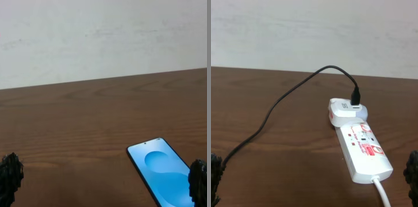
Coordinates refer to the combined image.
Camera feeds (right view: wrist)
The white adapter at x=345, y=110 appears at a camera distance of 341 millimetres.
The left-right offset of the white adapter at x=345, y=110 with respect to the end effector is 65 millimetres to the right.
